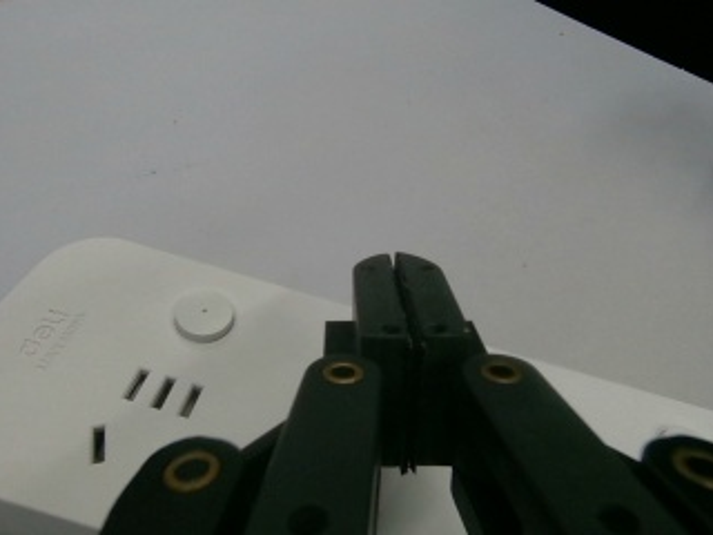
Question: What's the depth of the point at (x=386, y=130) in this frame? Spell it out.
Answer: Twenty-five centimetres.

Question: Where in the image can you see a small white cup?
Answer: No small white cup visible.

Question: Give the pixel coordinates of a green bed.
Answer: Can't see any green bed.

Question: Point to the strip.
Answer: (x=92, y=357)

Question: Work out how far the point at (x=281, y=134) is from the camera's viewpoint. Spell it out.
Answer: Twenty-three centimetres.

